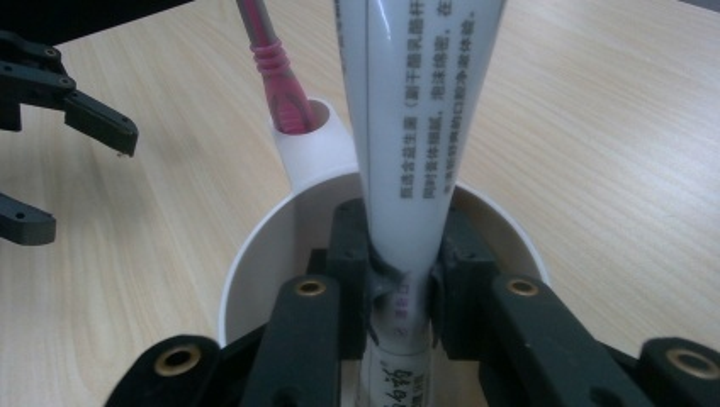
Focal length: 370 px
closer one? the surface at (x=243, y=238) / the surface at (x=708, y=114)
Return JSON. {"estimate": "surface at (x=243, y=238)"}
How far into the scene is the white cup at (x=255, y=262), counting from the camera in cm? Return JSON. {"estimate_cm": 10.0}
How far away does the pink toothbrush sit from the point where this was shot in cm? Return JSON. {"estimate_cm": 10.4}
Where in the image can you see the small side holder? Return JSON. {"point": [318, 144]}
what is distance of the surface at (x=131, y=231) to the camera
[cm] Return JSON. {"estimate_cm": 22.7}
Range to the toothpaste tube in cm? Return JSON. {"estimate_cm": 5.4}
